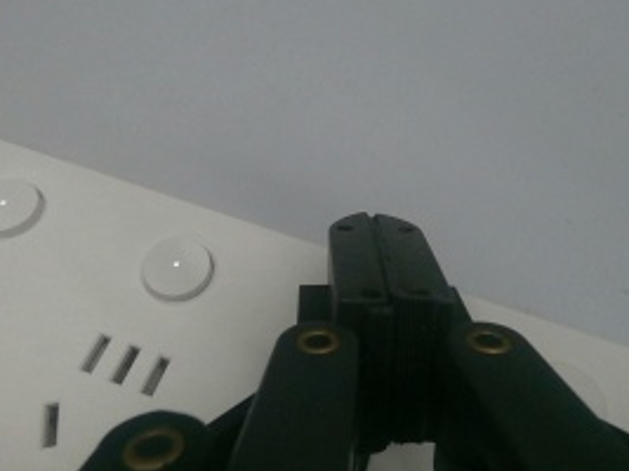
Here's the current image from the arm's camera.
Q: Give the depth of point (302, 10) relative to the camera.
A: 0.210 metres
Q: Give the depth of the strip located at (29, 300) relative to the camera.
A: 0.104 metres
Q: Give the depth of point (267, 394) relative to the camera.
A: 0.062 metres
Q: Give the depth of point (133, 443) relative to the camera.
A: 0.057 metres
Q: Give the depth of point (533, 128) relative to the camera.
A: 0.186 metres
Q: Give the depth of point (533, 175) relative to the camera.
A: 0.175 metres
